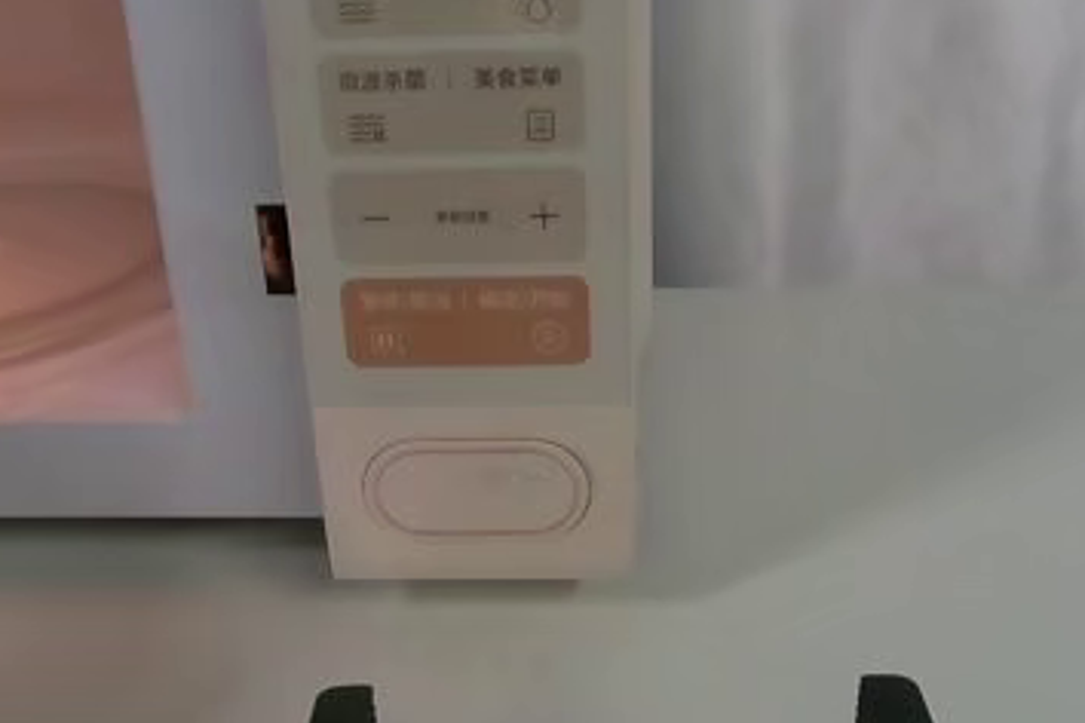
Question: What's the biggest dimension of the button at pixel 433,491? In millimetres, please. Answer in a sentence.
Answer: Along its longest axis, the button at pixel 433,491 measures 57 mm.

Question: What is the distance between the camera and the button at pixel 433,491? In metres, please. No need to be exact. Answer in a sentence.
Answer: The button at pixel 433,491 appears at a camera distance of 0.31 m.

